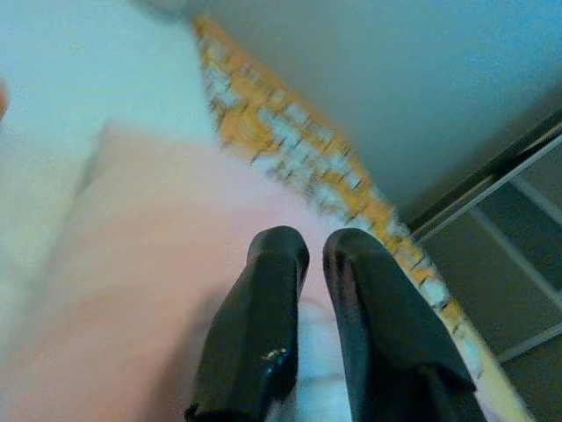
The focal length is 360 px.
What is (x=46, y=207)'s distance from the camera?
284 millimetres

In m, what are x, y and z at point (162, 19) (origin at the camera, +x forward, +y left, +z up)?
(0.844, 0.280, 0.454)

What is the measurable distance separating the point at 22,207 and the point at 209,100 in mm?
478

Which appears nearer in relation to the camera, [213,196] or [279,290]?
[279,290]

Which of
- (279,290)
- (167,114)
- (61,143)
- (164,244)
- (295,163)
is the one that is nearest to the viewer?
(279,290)

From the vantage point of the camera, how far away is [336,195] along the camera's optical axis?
0.794 m

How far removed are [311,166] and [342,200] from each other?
0.334 feet

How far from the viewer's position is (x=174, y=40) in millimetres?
801

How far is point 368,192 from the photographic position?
0.977 metres

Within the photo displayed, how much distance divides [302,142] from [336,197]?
0.180 m

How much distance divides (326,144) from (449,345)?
990 millimetres

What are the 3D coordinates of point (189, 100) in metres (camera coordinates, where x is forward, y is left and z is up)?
(0.630, 0.162, 0.195)

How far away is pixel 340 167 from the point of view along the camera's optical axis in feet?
3.137

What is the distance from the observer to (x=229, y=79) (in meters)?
0.837

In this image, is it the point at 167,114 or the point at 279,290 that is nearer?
the point at 279,290

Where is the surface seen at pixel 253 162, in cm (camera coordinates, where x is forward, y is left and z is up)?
(61.0, 4.8, 8.4)

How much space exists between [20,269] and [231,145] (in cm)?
40.0

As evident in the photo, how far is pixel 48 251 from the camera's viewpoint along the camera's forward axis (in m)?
0.259

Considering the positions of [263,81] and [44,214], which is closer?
[44,214]

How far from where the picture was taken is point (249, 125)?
28.64 inches

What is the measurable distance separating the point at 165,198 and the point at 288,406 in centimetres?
19.9

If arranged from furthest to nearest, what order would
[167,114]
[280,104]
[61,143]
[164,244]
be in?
[280,104], [167,114], [61,143], [164,244]

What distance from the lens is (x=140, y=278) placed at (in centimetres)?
17.5
